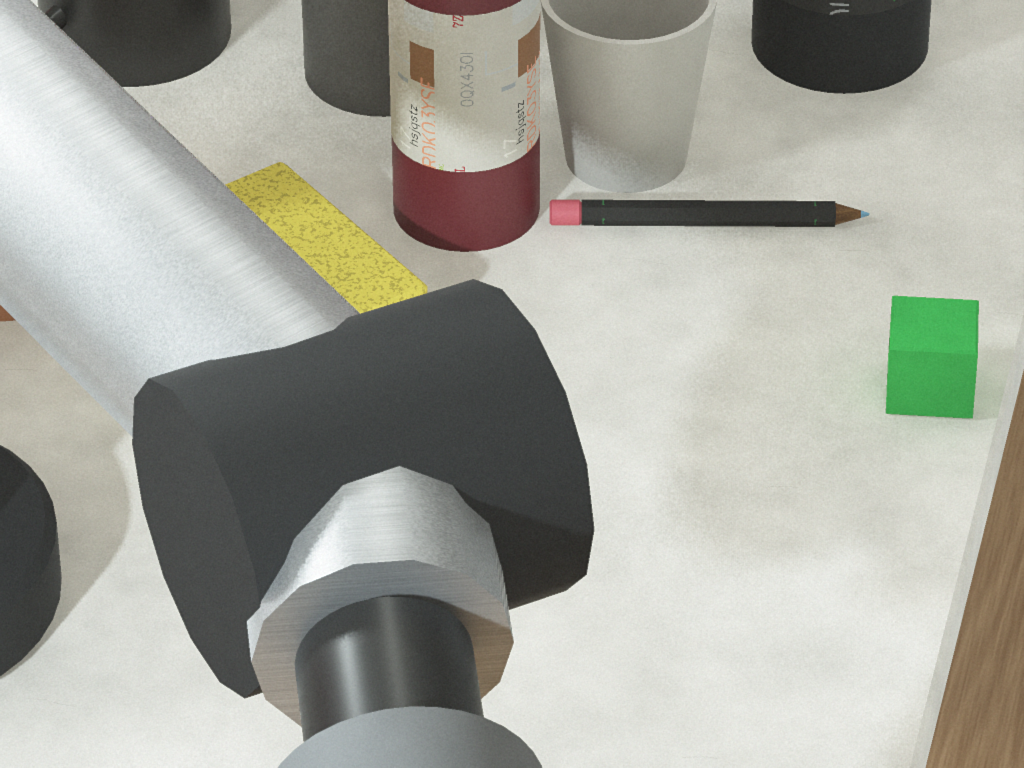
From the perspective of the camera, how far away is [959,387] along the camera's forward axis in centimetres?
170.4

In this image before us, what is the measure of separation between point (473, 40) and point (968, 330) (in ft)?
0.73

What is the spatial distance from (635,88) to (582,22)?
5.9 cm

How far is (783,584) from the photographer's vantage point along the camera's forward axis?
164.0cm

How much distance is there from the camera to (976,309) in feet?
5.62

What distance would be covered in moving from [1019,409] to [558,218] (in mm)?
1187

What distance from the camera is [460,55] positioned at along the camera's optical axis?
5.698 ft

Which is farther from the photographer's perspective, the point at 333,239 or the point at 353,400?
the point at 333,239

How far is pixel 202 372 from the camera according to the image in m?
1.34

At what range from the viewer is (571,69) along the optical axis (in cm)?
179.1

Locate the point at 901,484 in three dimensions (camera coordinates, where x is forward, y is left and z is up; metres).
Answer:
(1.684, -0.147, -0.038)

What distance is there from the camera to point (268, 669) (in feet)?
4.32

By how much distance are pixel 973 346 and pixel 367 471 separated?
0.44 metres

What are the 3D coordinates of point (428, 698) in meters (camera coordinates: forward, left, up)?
(1.271, 0.024, -0.090)

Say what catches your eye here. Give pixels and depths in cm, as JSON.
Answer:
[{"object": "pencil", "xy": [700, 213], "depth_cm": 180.4}, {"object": "cup", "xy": [627, 86], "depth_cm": 178.5}]

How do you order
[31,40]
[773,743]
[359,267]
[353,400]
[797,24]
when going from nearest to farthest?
[353,400] → [31,40] → [773,743] → [359,267] → [797,24]

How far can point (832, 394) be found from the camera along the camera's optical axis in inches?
67.96

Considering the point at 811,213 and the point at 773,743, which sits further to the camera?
the point at 811,213
